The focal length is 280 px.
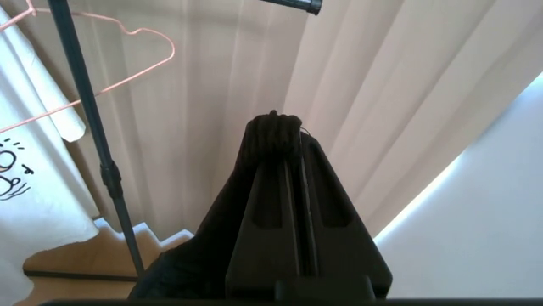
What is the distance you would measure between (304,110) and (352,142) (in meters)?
0.179

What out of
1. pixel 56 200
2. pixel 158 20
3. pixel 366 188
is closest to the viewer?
pixel 158 20

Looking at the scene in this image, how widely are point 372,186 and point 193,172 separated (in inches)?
24.35

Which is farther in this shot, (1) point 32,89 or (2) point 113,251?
(2) point 113,251

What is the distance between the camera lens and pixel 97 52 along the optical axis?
625 mm

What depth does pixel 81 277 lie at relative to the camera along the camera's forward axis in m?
1.085

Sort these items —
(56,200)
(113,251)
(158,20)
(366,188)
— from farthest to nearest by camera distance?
(113,251) > (366,188) > (56,200) > (158,20)

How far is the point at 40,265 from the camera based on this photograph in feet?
3.515

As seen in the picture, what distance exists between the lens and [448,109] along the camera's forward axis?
0.664m

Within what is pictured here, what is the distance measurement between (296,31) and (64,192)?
724mm

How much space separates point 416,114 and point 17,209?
102.0cm

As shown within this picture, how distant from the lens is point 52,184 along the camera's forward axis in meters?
0.701

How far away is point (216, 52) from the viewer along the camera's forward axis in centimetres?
61.9

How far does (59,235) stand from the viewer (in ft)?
2.662

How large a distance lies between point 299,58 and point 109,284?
1.132 metres

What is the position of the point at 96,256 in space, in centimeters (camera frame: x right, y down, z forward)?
(-73.4, 43.4, 115.5)

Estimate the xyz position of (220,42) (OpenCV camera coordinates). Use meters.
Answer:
(-0.109, -0.242, 0.599)

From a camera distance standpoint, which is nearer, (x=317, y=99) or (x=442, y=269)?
(x=317, y=99)

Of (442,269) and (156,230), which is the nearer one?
(442,269)

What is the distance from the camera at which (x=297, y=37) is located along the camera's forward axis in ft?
1.909

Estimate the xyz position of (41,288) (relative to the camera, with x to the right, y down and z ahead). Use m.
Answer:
(-0.859, 0.506, 1.024)

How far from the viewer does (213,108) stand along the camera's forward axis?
0.739 meters

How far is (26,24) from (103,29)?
0.144 m
